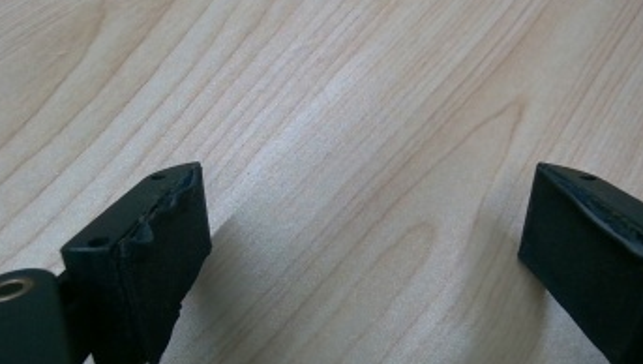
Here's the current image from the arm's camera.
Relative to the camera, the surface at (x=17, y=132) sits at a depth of 119 mm.
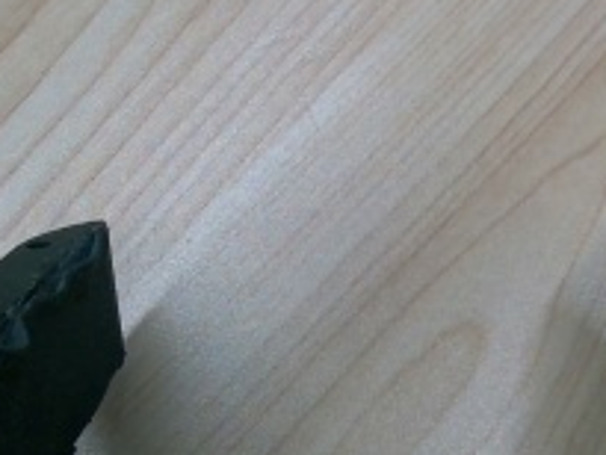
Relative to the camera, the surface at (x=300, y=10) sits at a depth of 134 mm.
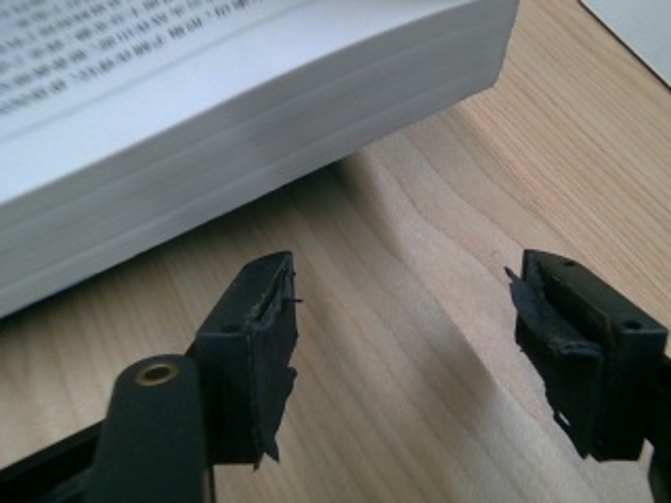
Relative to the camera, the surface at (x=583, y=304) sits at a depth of 72 mm.
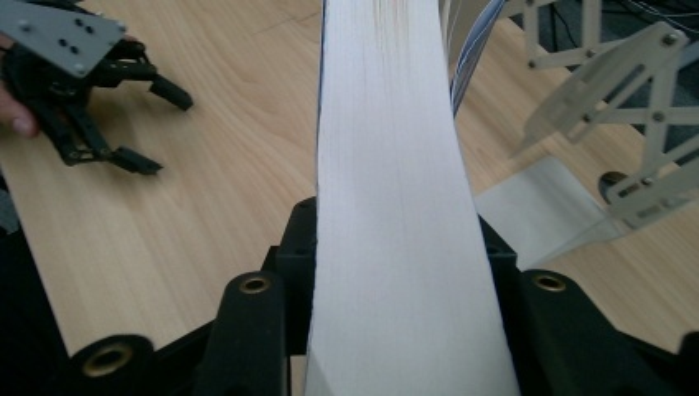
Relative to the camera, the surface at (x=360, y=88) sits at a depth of 87 mm.
